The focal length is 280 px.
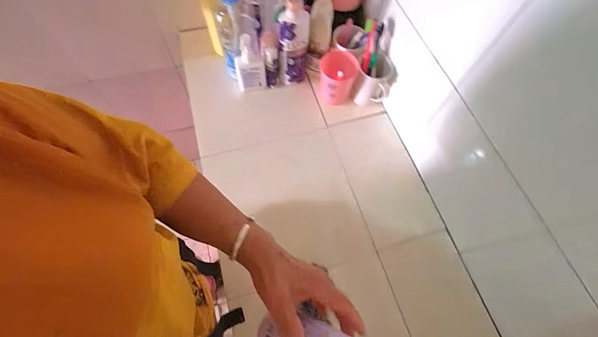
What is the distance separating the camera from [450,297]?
19.30 inches

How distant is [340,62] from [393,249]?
40.9 cm

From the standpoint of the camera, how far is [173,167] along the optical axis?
1.059 feet

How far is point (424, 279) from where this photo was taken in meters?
0.507

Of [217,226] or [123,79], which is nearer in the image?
[217,226]

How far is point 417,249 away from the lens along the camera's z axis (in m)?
0.547

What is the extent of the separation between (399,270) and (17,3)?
34.97 inches

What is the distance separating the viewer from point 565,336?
0.415 m

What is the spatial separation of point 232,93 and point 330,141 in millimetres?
290

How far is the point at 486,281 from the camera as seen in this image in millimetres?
499

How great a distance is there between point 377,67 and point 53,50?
0.721 meters

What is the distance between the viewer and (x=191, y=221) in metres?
0.322

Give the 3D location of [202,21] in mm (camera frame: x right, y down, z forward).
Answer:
(-244, -369, 709)

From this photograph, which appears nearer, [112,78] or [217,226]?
[217,226]

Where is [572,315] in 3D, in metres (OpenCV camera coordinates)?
(0.402, 0.216, 0.414)

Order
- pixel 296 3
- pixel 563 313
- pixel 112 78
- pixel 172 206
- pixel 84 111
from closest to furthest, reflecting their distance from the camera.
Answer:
pixel 84 111
pixel 172 206
pixel 563 313
pixel 296 3
pixel 112 78

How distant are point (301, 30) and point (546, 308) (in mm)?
634

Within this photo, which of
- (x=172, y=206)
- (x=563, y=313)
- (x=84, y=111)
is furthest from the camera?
(x=563, y=313)

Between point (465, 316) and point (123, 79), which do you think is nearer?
point (465, 316)

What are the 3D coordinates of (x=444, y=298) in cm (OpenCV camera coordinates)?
(25.4, 22.8, 49.4)

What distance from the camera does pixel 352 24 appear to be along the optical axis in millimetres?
647

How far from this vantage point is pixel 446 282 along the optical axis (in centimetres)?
49.5

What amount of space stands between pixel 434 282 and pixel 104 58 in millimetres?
843
